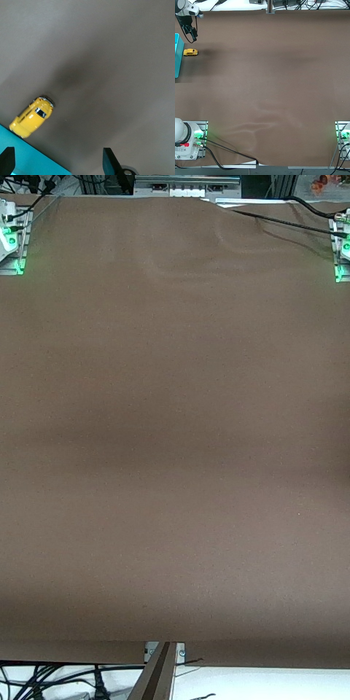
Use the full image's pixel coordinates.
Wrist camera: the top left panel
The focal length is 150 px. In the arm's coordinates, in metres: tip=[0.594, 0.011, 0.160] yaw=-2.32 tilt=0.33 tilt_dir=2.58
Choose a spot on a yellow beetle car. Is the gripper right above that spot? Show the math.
Yellow beetle car: at (32, 118)
Spot straight below the gripper: (58, 91)
Gap right in the picture ≈ -0.057 m
Gap up in the picture ≈ -0.043 m
Picture right, in the arm's axes = (cos(yaw), sin(yaw)) = (cos(-2.32), sin(-2.32)) = (-0.681, -0.732)
Picture up, in the arm's axes = (-sin(yaw), cos(yaw)) = (0.732, -0.681)
Move = gap right × picture right + gap up × picture up = -0.057 × (-0.681, -0.732) + (-0.043) × (0.732, -0.681) = (0.007, 0.071) m
New position = tip + move = (0.594, 0.011) + (0.007, 0.071) = (0.601, 0.082) m
Distance to move = √(0.007² + 0.071²) = 0.071 m
Lined up (within 0.02 m)? 0.071 ≥ 0.02, so no
